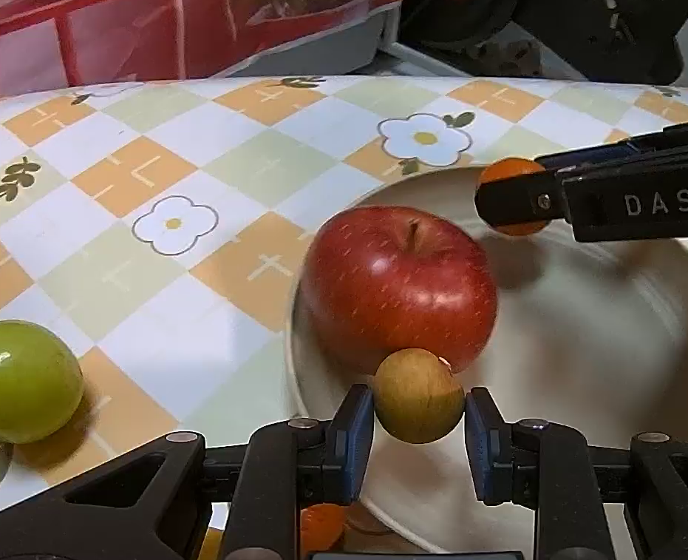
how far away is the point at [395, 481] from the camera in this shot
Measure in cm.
Close to 17.7 cm.
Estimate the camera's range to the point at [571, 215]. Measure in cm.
It's roughly 15.4 cm from the lens.
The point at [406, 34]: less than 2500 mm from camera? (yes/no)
yes
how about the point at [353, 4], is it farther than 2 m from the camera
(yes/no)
no
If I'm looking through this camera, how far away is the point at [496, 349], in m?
Roughly 0.221 m.
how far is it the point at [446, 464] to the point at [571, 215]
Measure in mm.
Somewhere around 97 mm.
